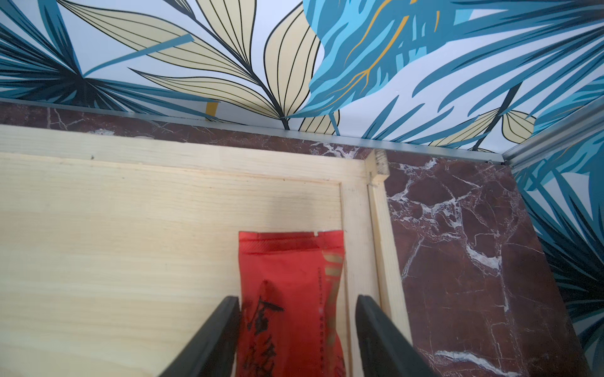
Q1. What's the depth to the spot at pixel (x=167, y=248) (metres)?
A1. 0.124 m.

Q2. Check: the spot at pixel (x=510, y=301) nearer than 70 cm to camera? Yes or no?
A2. Yes.

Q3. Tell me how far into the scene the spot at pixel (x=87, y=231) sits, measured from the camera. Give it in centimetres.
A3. 12.2 cm.

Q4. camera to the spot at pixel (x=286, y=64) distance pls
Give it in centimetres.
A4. 33.0 cm.

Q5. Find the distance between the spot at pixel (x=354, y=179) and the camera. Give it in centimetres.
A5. 15.3 cm.

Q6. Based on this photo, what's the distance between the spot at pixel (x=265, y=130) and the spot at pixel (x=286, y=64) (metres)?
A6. 0.134 m.

